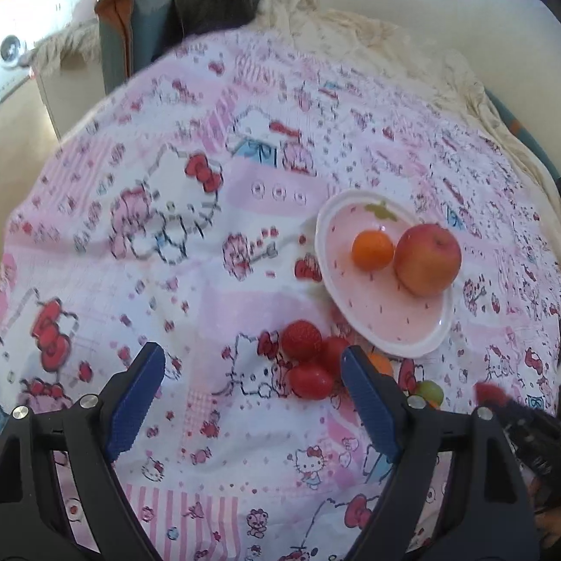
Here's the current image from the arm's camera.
The small orange @ 373,248 or the red apple @ 428,252, which one is longer in real life? -> the red apple
To get the strawberry @ 301,339 over to the red apple @ 428,252, would it have to go right or left in the image? -> right
For the small orange @ 373,248 to end up horizontally centred in the image, which way sideways does it need to move? -> left
Would the strawberry @ 301,339 be narrow enough to fit between fingers spread 0.07 m apart? -> yes
